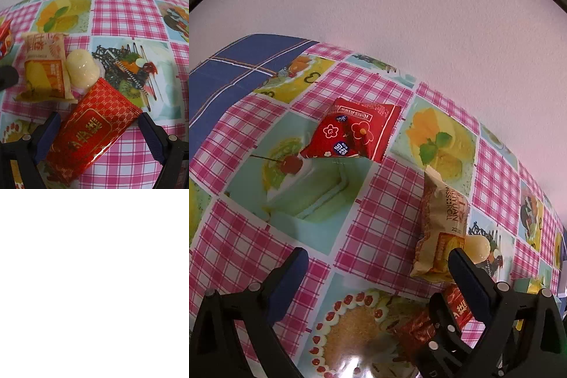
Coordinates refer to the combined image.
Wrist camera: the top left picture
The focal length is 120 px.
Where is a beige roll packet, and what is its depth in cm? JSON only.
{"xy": [45, 68], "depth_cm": 10.9}
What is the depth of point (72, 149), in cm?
9.8
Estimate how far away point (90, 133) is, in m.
0.104
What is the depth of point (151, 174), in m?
0.089
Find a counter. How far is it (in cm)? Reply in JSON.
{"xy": [127, 15], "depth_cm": 17.6}
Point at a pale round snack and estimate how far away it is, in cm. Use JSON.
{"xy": [81, 68], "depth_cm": 10.9}
